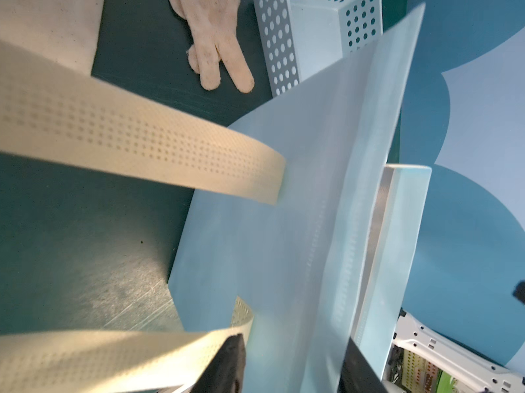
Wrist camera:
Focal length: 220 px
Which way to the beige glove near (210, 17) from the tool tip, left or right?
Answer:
left
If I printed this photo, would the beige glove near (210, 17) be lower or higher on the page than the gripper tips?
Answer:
higher
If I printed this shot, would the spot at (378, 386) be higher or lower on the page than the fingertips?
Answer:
lower
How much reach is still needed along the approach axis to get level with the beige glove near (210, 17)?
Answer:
roughly 29 centimetres
